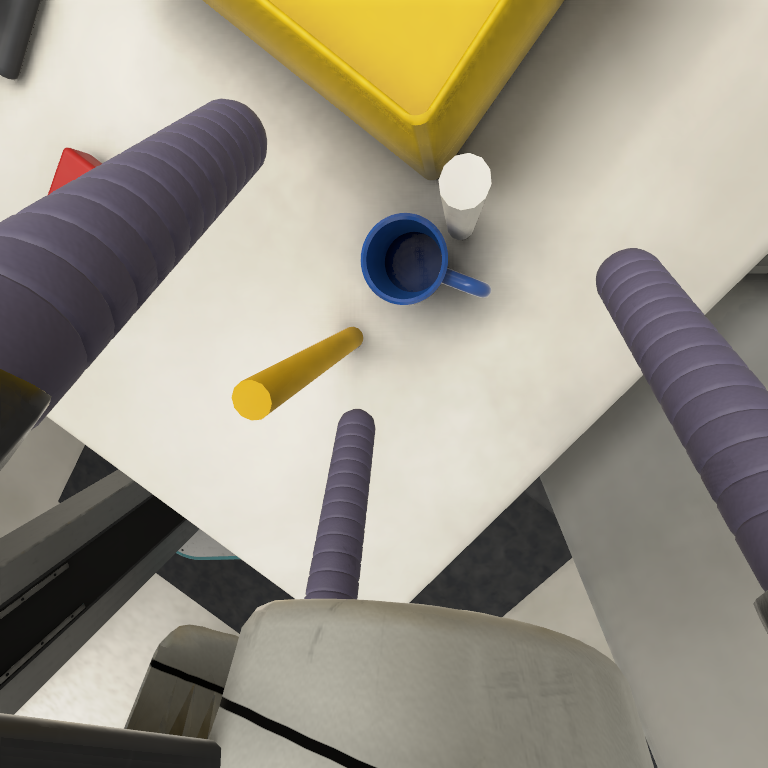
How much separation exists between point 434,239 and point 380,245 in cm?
4.3

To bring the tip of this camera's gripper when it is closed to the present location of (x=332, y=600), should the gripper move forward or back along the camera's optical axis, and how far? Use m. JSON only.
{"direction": "back", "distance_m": 0.096}

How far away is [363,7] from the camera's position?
0.962 feet

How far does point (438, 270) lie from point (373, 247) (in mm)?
69

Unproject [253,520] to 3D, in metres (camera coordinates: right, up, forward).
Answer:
(-0.144, -0.150, 0.440)

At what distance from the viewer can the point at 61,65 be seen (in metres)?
0.346

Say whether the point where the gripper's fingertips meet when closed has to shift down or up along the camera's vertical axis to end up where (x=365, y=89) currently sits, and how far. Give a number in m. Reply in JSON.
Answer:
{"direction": "up", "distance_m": 0.115}

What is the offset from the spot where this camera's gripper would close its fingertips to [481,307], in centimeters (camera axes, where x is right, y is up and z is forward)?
(7.5, 3.5, 20.1)

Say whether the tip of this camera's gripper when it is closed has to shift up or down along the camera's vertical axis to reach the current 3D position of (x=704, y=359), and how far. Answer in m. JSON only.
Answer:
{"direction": "down", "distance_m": 0.025}

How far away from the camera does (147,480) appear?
1.478 ft

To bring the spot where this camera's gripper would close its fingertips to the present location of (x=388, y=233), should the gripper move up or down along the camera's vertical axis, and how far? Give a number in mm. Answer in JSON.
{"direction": "up", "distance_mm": 82}

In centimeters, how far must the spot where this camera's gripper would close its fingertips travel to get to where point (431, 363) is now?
22.4

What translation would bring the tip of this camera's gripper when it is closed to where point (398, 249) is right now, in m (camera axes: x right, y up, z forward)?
(0.004, 0.082, 0.195)

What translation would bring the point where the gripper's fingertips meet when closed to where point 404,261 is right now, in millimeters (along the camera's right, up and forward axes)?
(9, 72, 196)

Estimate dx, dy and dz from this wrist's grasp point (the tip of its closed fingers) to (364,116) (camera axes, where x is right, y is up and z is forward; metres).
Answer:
(-0.021, 0.146, 0.125)

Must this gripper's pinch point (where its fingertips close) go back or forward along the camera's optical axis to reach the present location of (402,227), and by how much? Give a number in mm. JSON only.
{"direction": "forward", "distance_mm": 161}

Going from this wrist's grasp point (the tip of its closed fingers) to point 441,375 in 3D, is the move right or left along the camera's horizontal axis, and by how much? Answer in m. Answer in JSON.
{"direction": "right", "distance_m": 0.044}

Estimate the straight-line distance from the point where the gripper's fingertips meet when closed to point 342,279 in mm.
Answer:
228

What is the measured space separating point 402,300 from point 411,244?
0.077 m

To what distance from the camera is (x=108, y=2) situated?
32.6 cm
